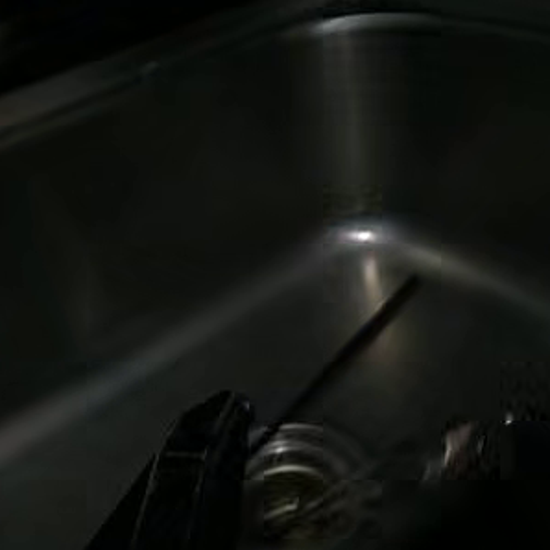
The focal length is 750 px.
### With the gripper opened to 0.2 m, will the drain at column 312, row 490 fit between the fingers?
yes

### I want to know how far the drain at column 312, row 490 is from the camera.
Approximately 47.4 cm.

